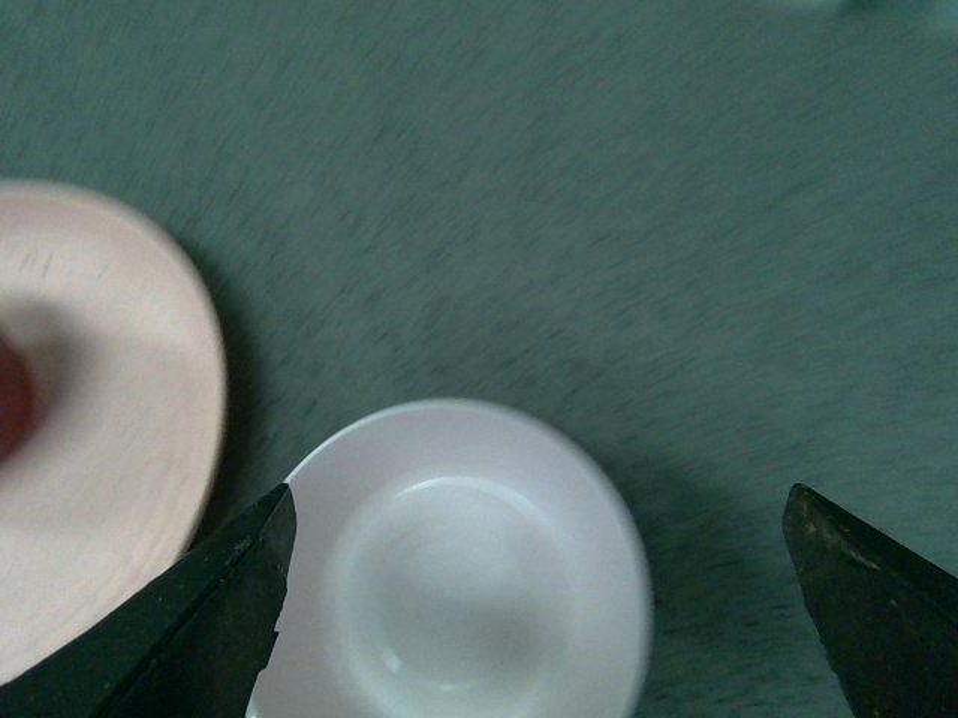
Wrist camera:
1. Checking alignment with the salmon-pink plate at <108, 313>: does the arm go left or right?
Left.
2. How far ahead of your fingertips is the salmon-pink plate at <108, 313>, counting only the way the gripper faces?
About 5.9in.
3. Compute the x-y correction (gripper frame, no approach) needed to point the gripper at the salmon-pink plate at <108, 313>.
Left: 6.5in, then down: 1.4in.
